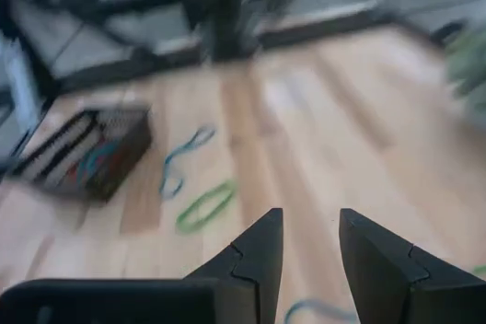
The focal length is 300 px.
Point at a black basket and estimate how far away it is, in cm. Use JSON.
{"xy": [78, 166], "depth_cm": 39.7}
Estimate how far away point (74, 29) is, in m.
0.569
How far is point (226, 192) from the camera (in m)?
0.349
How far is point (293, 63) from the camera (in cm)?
58.0
